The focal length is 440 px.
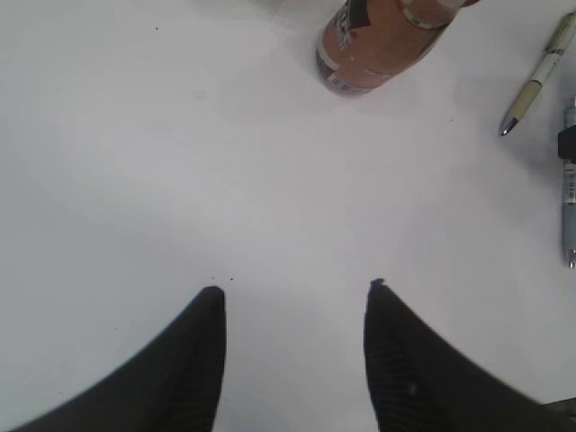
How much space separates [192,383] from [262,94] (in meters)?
0.252

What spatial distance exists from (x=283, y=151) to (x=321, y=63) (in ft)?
0.219

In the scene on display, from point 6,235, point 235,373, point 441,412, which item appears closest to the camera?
point 441,412

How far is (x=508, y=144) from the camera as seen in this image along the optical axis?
367 millimetres

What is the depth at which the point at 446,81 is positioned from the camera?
35.2cm

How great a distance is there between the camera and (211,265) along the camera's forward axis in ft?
0.987

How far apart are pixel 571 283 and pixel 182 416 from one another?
0.401 metres

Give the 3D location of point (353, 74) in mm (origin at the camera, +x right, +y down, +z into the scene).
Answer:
(42, -82, 286)

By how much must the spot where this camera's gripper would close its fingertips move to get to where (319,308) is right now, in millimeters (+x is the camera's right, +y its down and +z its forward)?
(21, 46, 200)

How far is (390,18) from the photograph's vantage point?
9.11 inches

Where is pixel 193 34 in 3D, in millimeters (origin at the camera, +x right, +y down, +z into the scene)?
(-64, -113, 301)

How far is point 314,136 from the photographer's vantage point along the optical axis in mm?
322

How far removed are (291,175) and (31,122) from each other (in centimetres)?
16.8

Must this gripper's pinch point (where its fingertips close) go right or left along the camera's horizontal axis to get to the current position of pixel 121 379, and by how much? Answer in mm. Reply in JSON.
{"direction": "left", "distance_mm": 31}

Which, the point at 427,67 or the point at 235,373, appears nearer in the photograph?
the point at 235,373

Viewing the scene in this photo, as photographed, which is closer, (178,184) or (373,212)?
(178,184)

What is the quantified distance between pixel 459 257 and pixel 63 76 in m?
0.311

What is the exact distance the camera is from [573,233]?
37.4 cm

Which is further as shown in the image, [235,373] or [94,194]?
[235,373]

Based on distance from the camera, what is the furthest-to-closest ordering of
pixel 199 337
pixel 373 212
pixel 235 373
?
pixel 373 212
pixel 235 373
pixel 199 337

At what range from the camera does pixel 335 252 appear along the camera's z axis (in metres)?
0.325

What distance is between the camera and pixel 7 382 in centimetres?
26.7

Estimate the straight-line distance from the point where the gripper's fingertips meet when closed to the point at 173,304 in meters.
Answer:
0.193

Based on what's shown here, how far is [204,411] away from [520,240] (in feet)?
1.127

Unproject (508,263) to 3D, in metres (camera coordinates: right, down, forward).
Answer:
(0.180, 0.051, 0.364)

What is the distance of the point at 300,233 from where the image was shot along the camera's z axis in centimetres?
31.8

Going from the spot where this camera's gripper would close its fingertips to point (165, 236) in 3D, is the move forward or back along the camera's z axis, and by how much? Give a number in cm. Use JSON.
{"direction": "forward", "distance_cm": 17.3}
